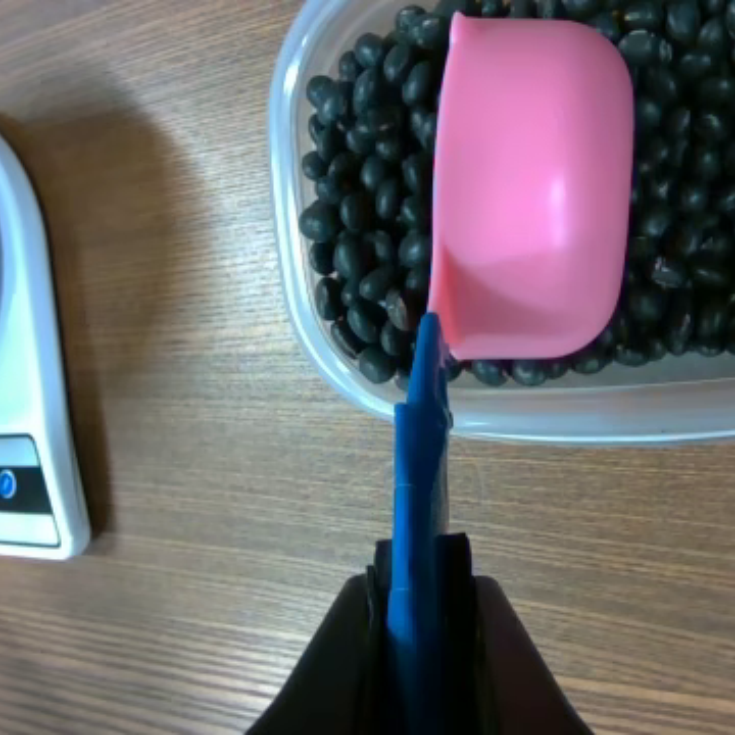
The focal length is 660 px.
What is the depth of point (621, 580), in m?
0.216
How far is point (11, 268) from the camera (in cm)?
28.6
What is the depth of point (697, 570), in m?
0.206
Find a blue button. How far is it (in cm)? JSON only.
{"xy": [9, 476], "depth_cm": 30.5}
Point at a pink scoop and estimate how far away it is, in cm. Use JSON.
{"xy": [535, 111], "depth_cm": 12.1}
